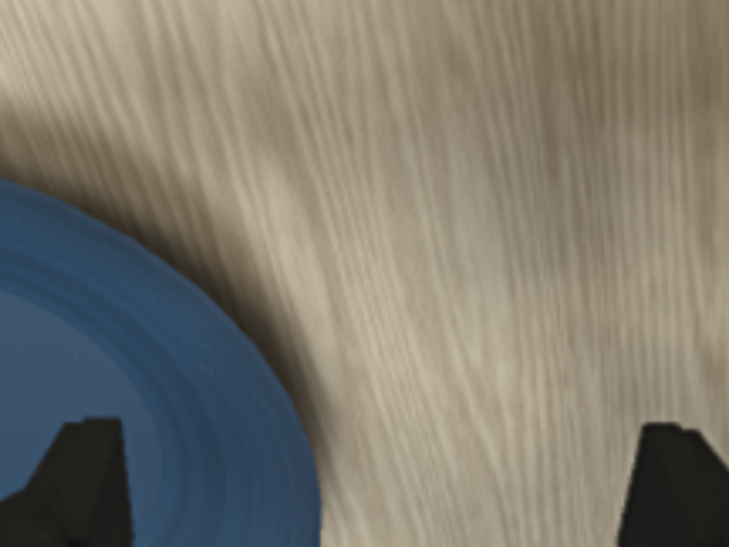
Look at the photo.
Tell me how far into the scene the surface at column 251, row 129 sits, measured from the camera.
19.3 centimetres
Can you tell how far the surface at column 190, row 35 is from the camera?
18.1 centimetres
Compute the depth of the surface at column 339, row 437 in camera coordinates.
24.3 centimetres
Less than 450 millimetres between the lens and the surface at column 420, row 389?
Yes
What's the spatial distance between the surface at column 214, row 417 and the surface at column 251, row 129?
7.3 centimetres
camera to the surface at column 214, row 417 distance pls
22.2 centimetres
